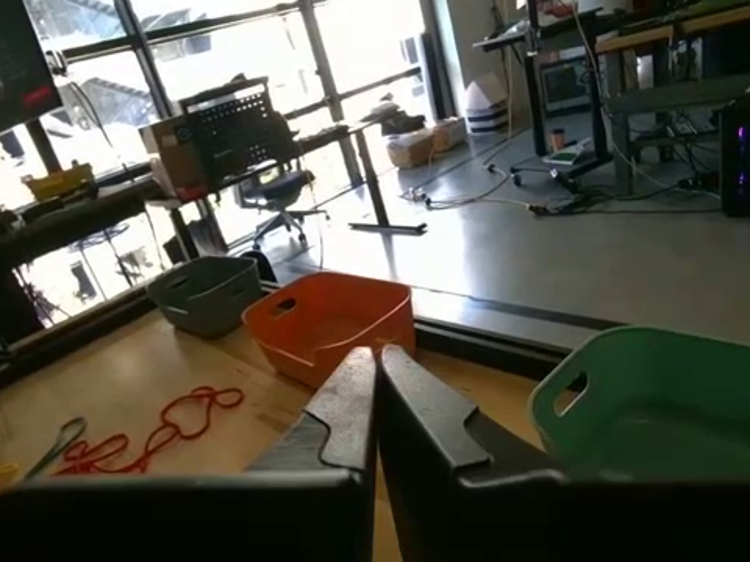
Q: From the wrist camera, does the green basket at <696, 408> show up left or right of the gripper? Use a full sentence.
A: To grasp the green basket at <696, 408>, the jaws have to slide right.
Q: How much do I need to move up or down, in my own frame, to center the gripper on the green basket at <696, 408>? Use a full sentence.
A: The TCP, moving up or down in the tool frame to center on the green basket at <696, 408>, needs to go 10.4 cm down.
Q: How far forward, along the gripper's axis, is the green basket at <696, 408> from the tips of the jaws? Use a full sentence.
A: Ignoring sideways offset, the green basket at <696, 408> is ahead of the fingertips along the gripper's axis by 13.6 cm.
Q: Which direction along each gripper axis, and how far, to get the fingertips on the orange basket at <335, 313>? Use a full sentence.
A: Using the gripper's own axes, the move from the fingertips to the orange basket at <335, 313> is 1.0 cm to the left, 15.5 cm down and 37.6 cm forward.
